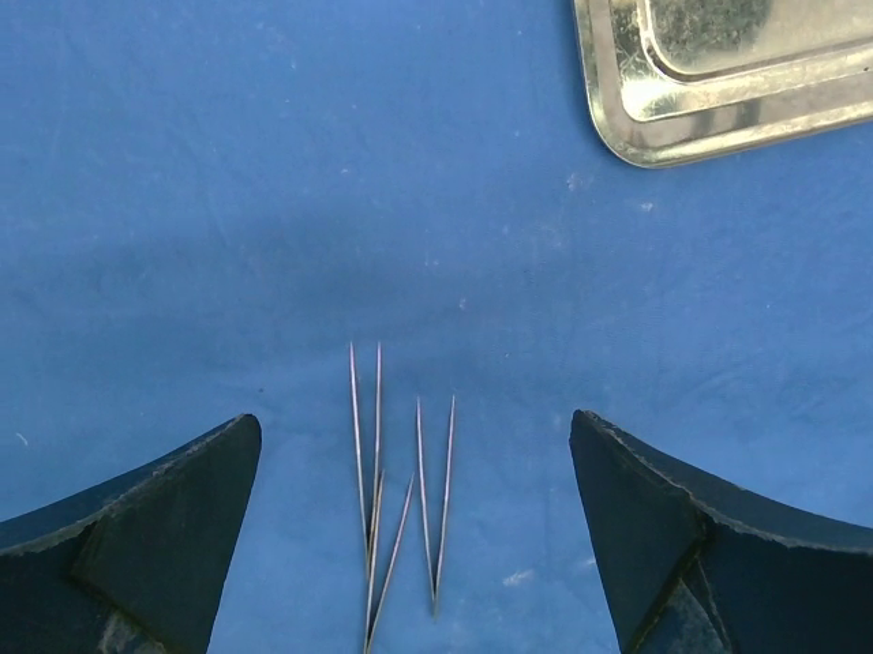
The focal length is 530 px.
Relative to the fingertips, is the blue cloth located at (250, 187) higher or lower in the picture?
higher
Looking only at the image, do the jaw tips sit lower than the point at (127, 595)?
no
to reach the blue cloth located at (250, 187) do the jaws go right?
no
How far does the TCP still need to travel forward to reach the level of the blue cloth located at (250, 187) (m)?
0.117 m
